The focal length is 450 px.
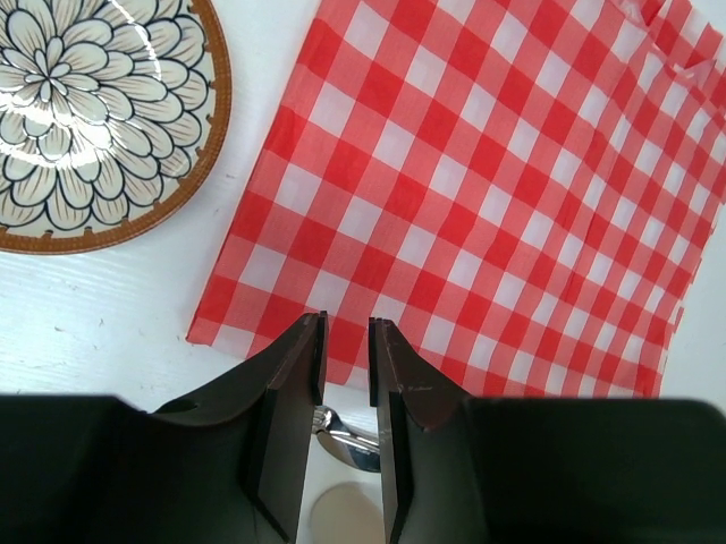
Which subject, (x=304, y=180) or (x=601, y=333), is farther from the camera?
(x=601, y=333)

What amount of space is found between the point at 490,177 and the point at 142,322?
0.307 m

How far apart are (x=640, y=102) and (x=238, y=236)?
0.420 m

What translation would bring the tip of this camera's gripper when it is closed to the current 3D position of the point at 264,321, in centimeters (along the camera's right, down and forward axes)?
(-6.9, 1.8, 19.4)

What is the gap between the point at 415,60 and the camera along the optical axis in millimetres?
348

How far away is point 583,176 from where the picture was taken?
0.437 metres

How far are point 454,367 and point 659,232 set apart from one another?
30.0cm

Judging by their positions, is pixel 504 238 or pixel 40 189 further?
pixel 504 238

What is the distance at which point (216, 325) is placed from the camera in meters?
0.327

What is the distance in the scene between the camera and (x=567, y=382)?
48.7cm

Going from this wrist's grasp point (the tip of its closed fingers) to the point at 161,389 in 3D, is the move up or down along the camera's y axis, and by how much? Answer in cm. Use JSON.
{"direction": "down", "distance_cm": 6.8}

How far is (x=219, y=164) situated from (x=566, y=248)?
341mm

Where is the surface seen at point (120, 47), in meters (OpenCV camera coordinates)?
(-0.152, -0.144, 0.276)

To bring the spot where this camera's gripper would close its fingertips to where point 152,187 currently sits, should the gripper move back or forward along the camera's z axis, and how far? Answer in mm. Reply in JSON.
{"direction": "forward", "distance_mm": 133}

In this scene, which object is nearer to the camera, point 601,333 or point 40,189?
point 40,189

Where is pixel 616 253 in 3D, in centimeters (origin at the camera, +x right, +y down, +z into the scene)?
(27.7, -2.5, 48.3)

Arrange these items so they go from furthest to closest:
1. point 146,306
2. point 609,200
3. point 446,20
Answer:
point 609,200 → point 446,20 → point 146,306

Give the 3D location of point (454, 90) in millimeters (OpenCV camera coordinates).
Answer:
(75, -153, 365)

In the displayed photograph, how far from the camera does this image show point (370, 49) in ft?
1.087

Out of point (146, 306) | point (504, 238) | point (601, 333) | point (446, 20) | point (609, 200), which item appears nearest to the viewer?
point (146, 306)

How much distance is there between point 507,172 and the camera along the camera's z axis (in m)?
0.402

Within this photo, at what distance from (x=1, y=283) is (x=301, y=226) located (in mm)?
196

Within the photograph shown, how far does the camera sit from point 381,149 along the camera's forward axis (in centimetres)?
35.2

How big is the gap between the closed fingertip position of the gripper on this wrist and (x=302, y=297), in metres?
0.208

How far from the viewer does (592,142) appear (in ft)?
1.412

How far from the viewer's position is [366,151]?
1.140 ft
